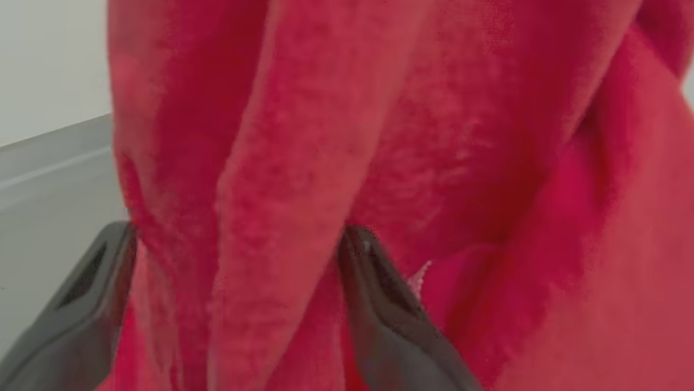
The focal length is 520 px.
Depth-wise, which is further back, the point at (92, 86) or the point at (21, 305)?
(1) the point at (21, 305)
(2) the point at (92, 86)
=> 2
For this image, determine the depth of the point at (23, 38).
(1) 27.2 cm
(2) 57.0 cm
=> 2
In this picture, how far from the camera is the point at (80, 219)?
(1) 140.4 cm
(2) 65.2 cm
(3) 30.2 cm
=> 2
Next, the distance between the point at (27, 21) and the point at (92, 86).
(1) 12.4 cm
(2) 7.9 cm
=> 1
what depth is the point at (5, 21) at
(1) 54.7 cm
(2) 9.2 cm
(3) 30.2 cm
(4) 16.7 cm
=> 1
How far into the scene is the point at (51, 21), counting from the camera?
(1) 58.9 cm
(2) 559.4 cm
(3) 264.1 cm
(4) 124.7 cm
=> 1
